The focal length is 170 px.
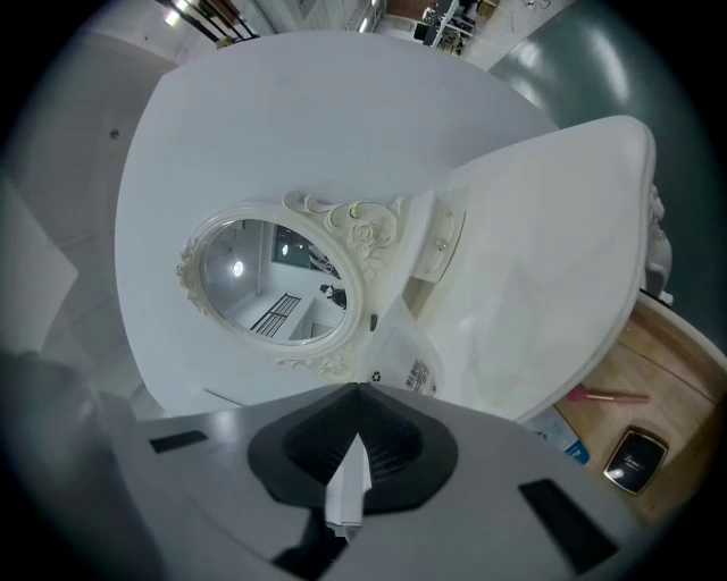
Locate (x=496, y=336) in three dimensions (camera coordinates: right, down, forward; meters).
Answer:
(0.178, 0.048, 0.186)

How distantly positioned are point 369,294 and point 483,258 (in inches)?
12.76

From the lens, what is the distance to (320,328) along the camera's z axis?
61.3cm

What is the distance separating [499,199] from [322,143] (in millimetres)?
422

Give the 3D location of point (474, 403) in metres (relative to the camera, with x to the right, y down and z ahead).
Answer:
(0.155, 0.141, 0.187)

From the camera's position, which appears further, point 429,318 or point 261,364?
point 261,364

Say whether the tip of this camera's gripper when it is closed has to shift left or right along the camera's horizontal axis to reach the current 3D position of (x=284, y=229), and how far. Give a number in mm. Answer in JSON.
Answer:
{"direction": "left", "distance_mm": 211}

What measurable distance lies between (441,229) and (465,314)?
17.2cm

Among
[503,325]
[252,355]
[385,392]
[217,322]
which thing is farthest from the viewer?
[252,355]

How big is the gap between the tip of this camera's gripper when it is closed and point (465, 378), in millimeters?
212

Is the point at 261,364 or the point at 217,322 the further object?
the point at 261,364

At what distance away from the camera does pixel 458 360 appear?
24.9 cm

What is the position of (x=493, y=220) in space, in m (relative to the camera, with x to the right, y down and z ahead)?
(0.215, -0.128, 0.221)

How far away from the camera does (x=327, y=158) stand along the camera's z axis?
359mm

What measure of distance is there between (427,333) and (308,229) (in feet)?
1.302

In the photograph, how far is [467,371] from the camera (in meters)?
0.222

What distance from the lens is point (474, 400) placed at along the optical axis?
0.190m

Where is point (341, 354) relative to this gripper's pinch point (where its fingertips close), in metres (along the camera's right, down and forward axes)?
(-0.063, 0.152, 0.516)

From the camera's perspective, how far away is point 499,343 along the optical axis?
179 mm

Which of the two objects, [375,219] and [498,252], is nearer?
[498,252]

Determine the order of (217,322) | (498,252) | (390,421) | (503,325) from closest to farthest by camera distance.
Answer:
1. (390,421)
2. (503,325)
3. (498,252)
4. (217,322)

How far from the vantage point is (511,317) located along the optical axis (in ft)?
0.555

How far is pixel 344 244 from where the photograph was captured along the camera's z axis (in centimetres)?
44.4

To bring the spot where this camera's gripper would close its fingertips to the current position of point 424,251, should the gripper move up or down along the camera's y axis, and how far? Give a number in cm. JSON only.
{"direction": "up", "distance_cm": 15.2}

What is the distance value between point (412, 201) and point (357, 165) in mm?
168

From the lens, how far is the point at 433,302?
0.378 m

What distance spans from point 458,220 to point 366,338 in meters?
0.441
